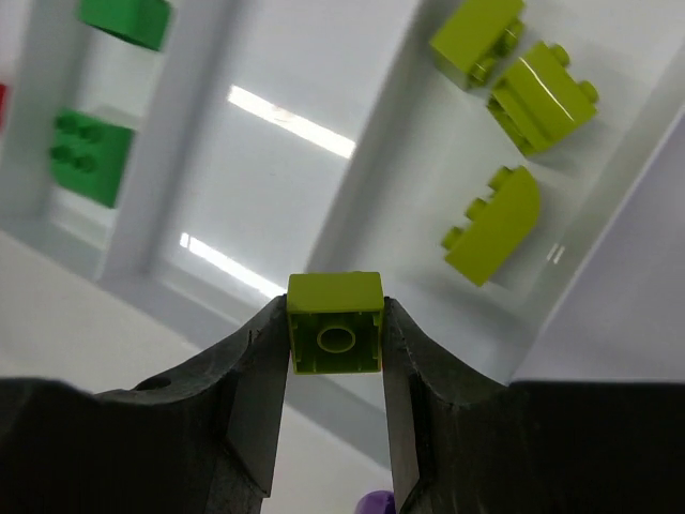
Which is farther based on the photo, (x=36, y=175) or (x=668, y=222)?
(x=36, y=175)

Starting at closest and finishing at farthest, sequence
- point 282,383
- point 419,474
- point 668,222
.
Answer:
1. point 419,474
2. point 282,383
3. point 668,222

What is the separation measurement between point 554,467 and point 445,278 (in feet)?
0.589

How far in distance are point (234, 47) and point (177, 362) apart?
18.3 cm

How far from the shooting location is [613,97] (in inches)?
6.99

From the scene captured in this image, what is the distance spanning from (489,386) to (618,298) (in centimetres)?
15.1

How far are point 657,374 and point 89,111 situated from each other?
326 mm

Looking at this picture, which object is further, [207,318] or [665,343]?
[207,318]

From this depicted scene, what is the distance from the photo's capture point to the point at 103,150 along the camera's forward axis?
0.720ft

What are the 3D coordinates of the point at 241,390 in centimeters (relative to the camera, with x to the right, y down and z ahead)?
(-2.1, 2.7, 8.2)

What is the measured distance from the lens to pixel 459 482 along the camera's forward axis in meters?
0.052

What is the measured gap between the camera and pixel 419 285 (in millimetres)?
210

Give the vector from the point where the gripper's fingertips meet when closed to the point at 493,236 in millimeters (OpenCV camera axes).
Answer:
(62, -26, 18)

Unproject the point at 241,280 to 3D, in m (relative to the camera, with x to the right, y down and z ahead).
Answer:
(-0.060, 0.014, 0.232)

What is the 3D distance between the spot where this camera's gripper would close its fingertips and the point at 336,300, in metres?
0.014

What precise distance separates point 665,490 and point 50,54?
293 mm

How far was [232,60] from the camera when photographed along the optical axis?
215 millimetres

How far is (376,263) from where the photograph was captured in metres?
0.214

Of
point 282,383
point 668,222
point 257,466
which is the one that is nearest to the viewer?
point 257,466

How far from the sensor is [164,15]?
206 millimetres

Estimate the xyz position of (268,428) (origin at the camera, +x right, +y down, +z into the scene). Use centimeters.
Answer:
(-2.1, 4.5, 10.7)

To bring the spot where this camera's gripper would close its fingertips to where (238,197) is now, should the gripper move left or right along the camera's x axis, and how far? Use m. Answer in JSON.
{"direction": "left", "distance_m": 0.055}

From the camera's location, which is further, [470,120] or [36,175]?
[36,175]

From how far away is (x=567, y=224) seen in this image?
0.618ft

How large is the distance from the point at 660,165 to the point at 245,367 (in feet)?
0.625

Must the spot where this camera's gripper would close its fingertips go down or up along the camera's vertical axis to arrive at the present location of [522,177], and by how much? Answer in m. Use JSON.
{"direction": "up", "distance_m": 0.048}

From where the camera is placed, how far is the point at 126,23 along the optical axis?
0.192 m
